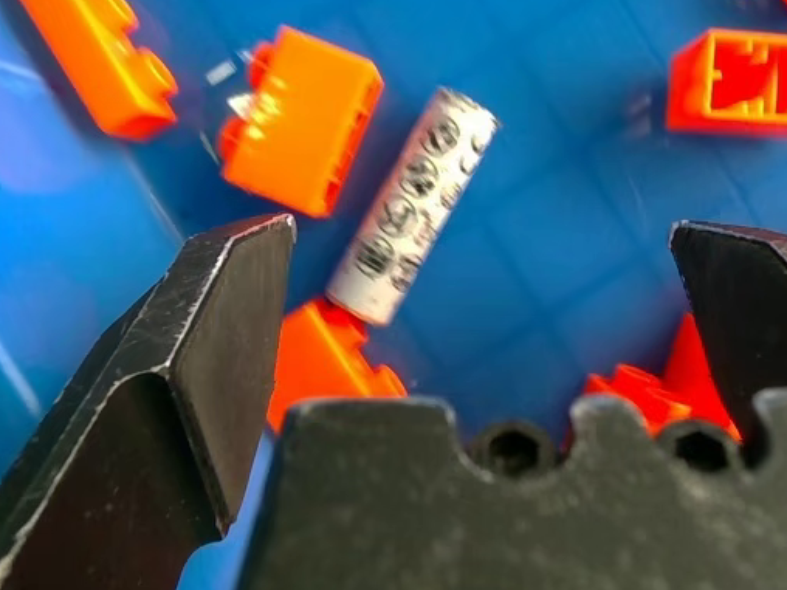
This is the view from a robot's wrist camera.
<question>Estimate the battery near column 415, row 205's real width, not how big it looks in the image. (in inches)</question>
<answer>about 0.6 in</answer>
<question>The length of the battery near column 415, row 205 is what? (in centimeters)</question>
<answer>about 5.2 cm</answer>
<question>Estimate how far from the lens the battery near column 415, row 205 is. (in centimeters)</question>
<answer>about 13.0 cm</answer>
